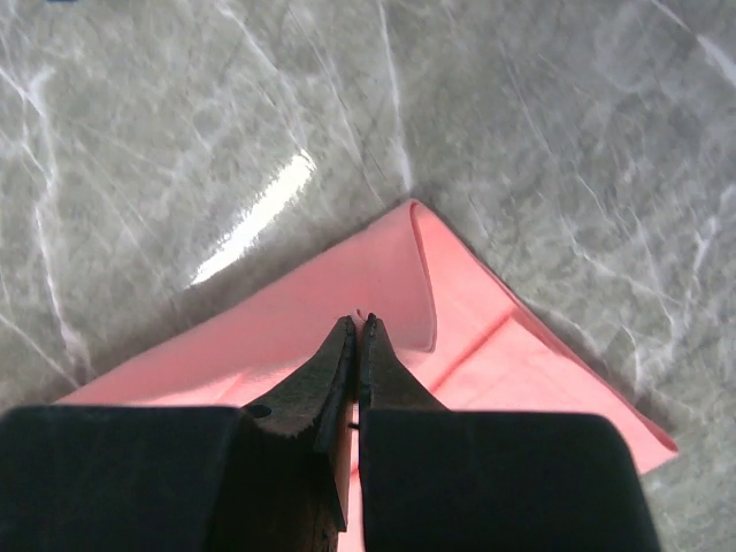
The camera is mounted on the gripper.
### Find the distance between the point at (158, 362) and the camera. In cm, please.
26

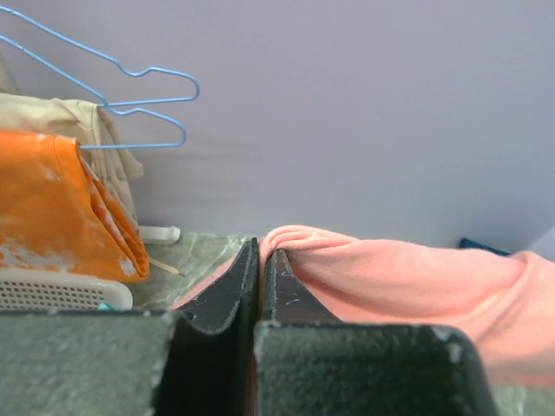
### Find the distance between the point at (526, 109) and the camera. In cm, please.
57

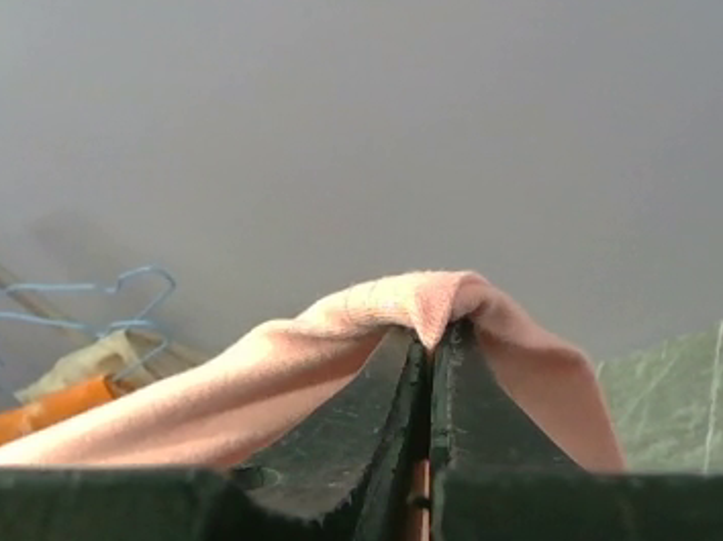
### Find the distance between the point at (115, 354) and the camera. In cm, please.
90

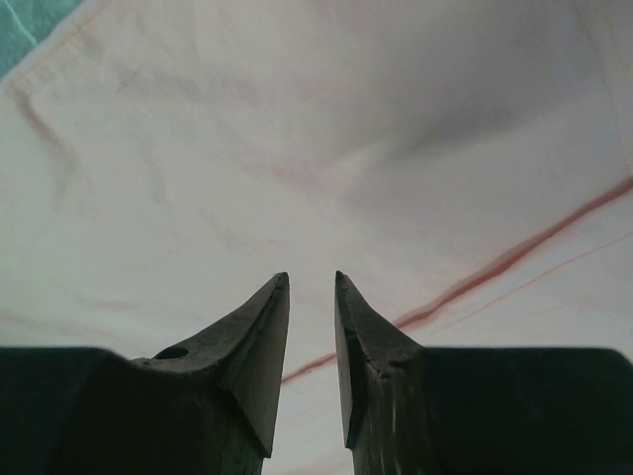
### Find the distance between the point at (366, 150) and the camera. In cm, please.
19

